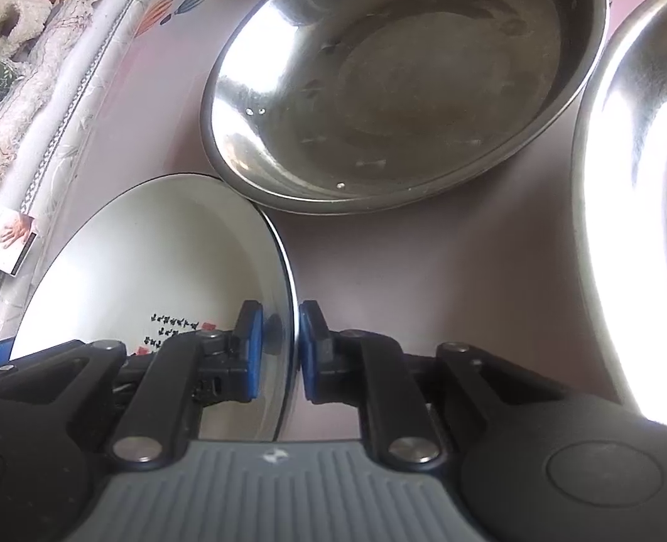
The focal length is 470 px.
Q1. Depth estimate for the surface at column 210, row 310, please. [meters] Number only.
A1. 0.179

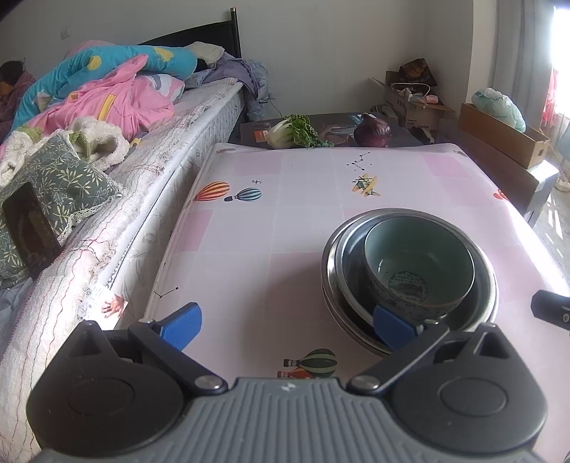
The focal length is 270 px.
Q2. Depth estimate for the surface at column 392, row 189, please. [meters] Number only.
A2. 0.434

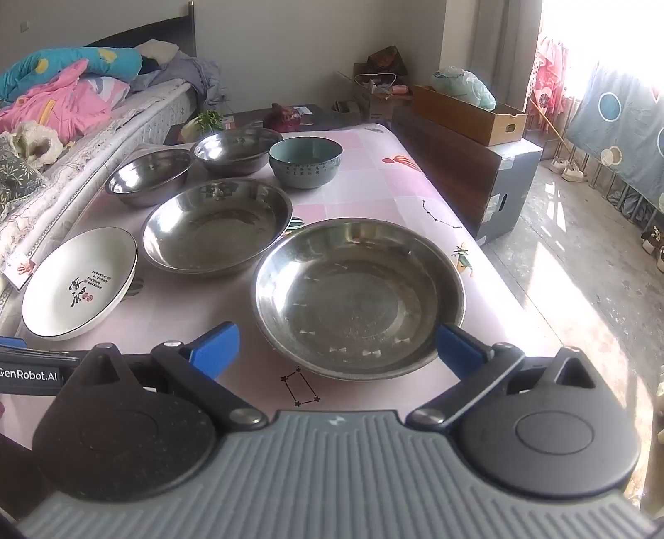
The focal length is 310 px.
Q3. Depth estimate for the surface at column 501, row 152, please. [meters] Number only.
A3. 0.890

